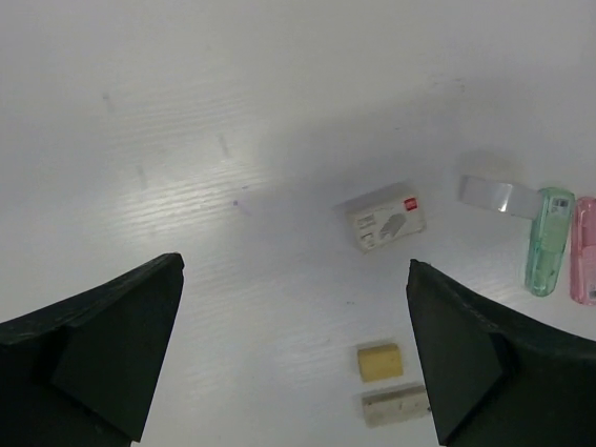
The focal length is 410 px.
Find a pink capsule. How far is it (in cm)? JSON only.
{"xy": [590, 280], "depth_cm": 32.1}
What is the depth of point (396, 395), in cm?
32.4
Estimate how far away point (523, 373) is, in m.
0.067
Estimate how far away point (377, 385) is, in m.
0.329
